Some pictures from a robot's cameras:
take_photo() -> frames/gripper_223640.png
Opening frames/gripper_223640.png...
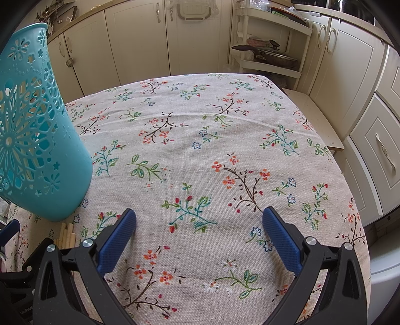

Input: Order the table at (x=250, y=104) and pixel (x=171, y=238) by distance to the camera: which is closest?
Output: Looks like pixel (x=171, y=238).
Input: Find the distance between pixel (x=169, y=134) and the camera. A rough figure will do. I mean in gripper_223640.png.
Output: Roughly 163 millimetres.
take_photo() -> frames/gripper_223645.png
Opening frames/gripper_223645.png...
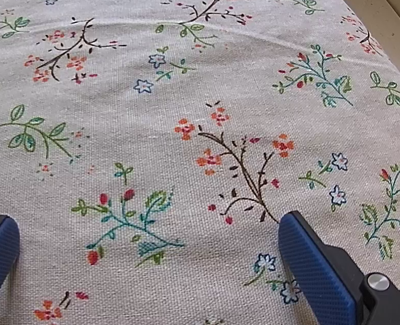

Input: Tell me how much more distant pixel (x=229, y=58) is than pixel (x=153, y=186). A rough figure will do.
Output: Close to 40 millimetres.
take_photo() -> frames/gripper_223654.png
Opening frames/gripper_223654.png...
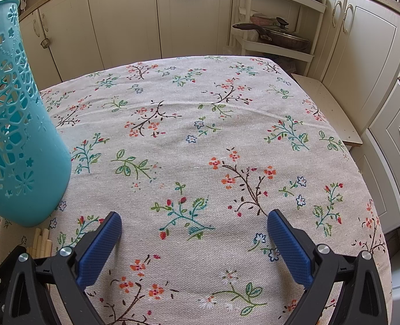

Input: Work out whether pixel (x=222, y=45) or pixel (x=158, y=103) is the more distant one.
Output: Looks like pixel (x=222, y=45).
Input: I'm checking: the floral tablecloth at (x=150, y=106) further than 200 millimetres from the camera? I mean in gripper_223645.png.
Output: no
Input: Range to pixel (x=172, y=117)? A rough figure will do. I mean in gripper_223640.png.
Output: Pixel (x=172, y=117) sits about 179 millimetres away.
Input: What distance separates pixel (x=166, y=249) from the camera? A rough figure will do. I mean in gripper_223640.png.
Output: I'd say 99 millimetres.
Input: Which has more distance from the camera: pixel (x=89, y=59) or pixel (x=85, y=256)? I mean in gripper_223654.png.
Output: Pixel (x=89, y=59), by depth.
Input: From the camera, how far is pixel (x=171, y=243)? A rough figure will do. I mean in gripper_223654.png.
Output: Roughly 104 millimetres from the viewpoint.
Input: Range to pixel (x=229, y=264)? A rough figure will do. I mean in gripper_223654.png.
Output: Roughly 97 millimetres.
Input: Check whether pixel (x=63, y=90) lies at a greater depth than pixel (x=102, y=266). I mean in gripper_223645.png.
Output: yes
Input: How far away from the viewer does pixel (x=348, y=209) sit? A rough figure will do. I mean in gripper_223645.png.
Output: Its depth is about 129 millimetres.
